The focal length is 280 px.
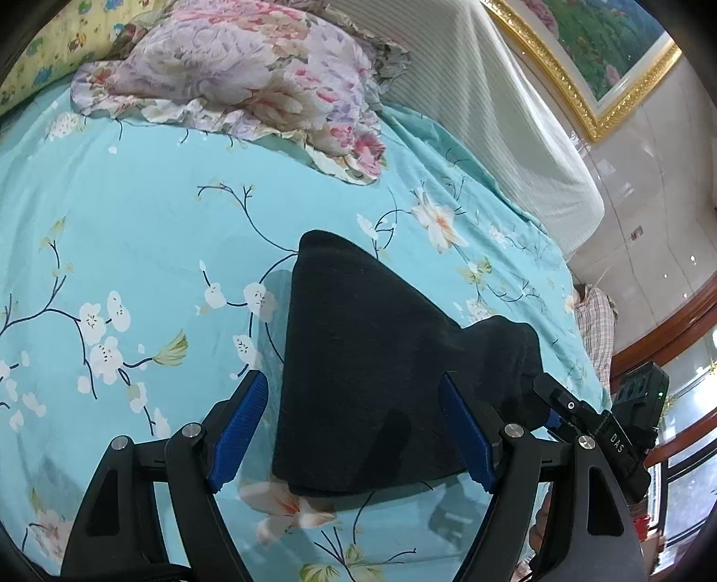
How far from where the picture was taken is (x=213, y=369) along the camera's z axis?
6.17 inches

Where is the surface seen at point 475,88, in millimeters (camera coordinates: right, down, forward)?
(239, -412, 378)

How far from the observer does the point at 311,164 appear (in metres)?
0.304

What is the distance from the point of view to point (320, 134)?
312 mm

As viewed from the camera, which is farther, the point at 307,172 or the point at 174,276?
the point at 307,172

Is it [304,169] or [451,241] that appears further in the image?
[451,241]

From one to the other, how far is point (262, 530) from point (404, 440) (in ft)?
0.341

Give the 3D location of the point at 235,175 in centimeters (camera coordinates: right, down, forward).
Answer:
(-11.6, -12.4, 23.7)

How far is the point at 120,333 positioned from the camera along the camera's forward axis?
0.418 ft

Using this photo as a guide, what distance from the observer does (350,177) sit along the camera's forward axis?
13.26 inches

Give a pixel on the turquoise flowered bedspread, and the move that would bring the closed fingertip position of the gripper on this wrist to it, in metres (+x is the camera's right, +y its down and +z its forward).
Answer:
(134, 223), offset (-0.171, -0.095, 0.030)

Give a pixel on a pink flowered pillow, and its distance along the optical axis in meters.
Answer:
(251, 75), 0.234 meters

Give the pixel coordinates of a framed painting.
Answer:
(601, 58)

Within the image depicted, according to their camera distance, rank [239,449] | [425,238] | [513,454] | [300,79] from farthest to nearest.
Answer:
[425,238] → [300,79] → [239,449] → [513,454]

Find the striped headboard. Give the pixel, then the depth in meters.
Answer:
(484,125), 0.448 meters

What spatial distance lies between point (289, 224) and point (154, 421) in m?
0.199

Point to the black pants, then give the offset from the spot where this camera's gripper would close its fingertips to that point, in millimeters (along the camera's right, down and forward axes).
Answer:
(363, 358), offset (6, -4, 17)

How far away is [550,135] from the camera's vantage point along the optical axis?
0.470 metres

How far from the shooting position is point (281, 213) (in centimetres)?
24.8

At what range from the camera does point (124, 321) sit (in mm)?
132

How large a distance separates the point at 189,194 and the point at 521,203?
29.09 inches
